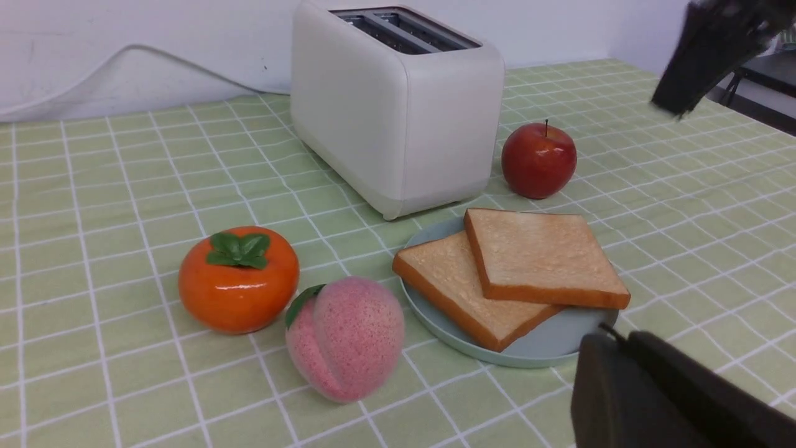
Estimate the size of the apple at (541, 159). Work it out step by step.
Physical size ≈ 7.8 cm
Edge pixels: (501, 167), (575, 153)
Size in pixels = √((575 - 501)² + (167 - 153)²) = 75 px
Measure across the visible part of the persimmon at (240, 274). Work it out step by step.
Physical size ≈ 8.5 cm
Edge pixels: (200, 321), (277, 233)
Size in pixels = √((277 - 200)² + (321 - 233)²) = 117 px
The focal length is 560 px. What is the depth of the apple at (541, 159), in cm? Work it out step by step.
Distance from the camera = focal length · physical size / size in pixels = 560 · 7.8 / 75 = 58.2 cm
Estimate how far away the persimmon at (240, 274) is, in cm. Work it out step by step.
Distance from the camera = focal length · physical size / size in pixels = 560 · 8.5 / 117 = 40.7 cm
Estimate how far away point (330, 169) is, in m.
0.637
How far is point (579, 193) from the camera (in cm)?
64.8
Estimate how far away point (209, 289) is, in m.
0.382
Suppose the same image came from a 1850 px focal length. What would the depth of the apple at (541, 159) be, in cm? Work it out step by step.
Distance from the camera = focal length · physical size / size in pixels = 1850 · 7.8 / 75 = 192.4 cm
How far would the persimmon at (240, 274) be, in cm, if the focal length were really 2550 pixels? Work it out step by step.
Distance from the camera = focal length · physical size / size in pixels = 2550 · 8.5 / 117 = 185.3 cm
